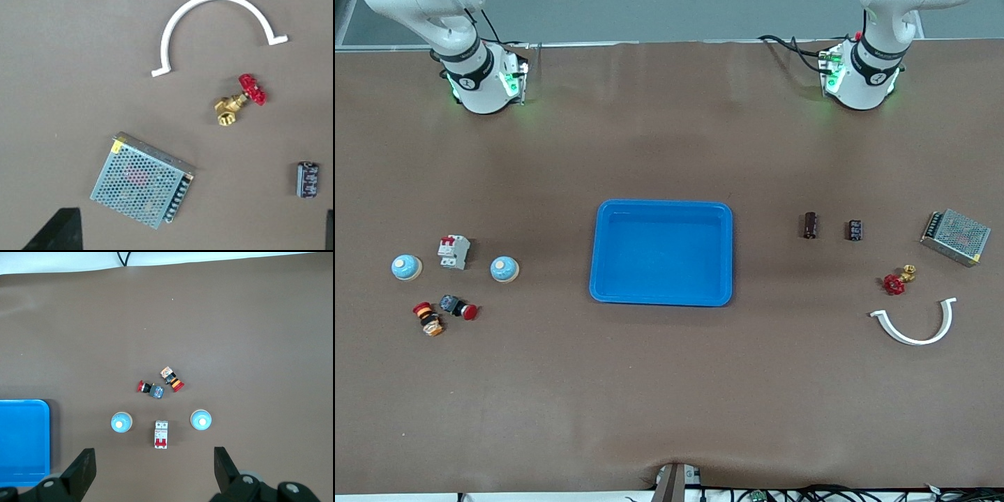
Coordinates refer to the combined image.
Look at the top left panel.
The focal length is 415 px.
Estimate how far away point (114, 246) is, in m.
0.652
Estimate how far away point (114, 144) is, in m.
0.593
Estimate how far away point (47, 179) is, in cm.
64.2
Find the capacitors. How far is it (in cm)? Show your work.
Position in the image: (309, 179)
Edges: (306, 197), (308, 161)
Span in pixels = sqrt((308 - 306)^2 + (197 - 161)^2) = 36 px
Actual span ≈ 5.1 cm
Distance from the camera = focal length * actual span / span in pixels = 415 * 5.1 / 36 = 58.8 cm
